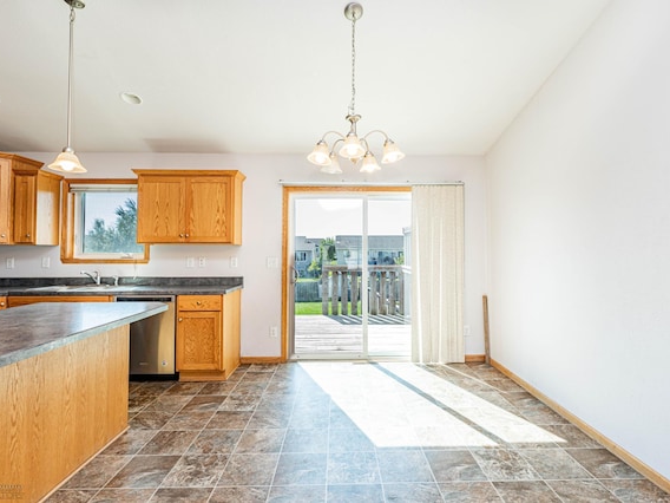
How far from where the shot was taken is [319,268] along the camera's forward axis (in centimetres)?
408

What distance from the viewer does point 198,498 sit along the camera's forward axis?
163cm

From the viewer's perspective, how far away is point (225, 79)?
2827 millimetres

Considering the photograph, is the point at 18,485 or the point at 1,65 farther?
the point at 1,65

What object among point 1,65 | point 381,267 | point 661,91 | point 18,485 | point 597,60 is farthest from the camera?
point 381,267

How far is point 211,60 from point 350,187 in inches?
73.3

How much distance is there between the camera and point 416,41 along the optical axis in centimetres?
247

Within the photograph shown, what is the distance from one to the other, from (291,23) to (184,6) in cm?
72

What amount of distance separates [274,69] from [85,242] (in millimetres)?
3011

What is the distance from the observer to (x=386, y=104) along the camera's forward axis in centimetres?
311

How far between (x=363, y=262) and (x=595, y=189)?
7.58 feet

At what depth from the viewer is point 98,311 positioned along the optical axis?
79.8 inches

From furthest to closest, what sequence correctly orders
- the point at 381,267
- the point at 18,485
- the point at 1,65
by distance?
the point at 381,267 > the point at 1,65 > the point at 18,485

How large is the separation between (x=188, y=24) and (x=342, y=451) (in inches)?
121

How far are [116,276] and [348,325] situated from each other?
277 cm

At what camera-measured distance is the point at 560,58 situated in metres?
2.58

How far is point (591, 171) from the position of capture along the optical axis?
2.27 meters

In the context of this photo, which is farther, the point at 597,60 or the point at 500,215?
the point at 500,215

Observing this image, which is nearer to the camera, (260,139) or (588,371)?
(588,371)

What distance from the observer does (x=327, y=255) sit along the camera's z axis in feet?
13.4

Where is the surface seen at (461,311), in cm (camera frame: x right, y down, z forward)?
(144, 68, 377)

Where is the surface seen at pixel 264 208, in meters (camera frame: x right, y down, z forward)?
(-0.82, -0.50, 3.81)

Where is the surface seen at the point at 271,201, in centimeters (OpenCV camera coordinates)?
(-74, -58, 382)
